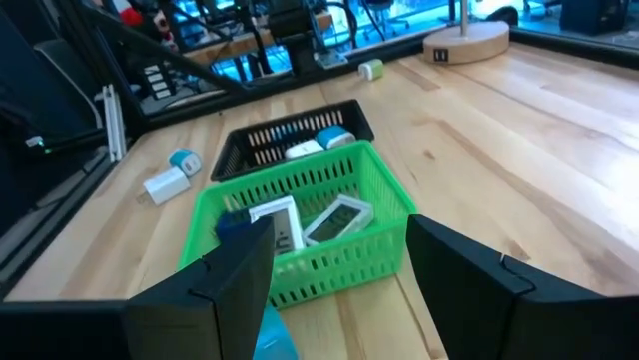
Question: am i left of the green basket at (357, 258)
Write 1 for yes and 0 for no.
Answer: 1

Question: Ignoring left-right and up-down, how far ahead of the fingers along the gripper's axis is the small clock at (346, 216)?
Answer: Approximately 0.145 metres.

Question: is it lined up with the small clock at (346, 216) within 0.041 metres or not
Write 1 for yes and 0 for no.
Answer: 0

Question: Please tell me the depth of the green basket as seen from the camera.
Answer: Depth: 0.204 metres.

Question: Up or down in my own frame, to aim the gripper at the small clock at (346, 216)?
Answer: The gripper should go down.

